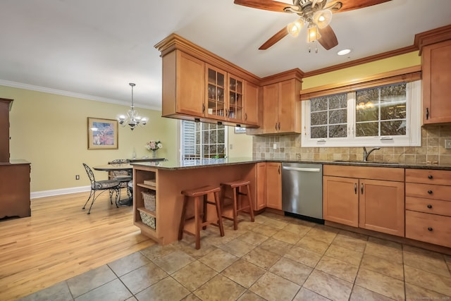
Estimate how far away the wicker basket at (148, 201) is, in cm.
232.6
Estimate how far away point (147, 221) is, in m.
2.342
